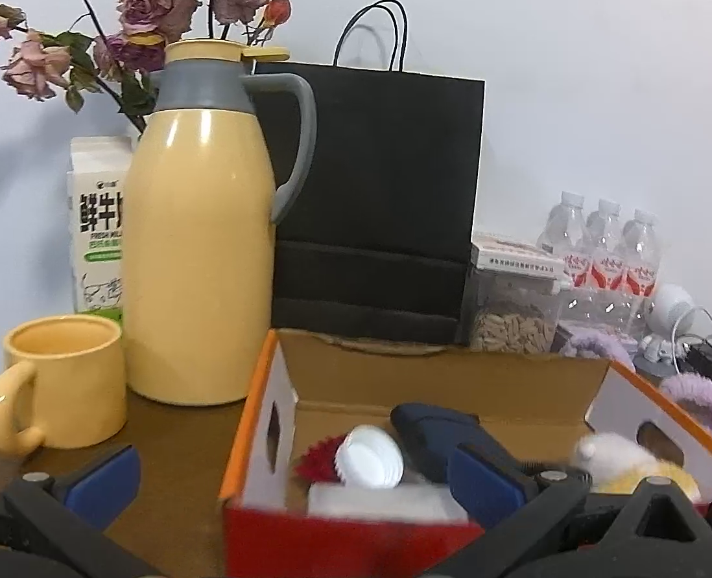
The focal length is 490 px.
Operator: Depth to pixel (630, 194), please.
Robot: 24.4 inches
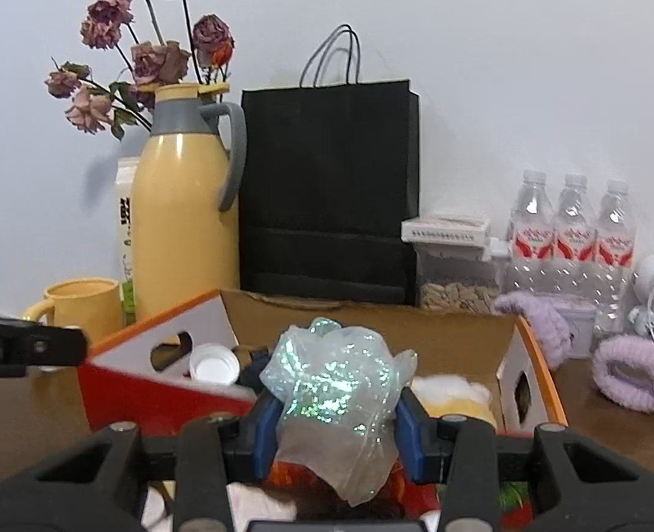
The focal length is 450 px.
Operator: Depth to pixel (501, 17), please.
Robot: 22.1 inches
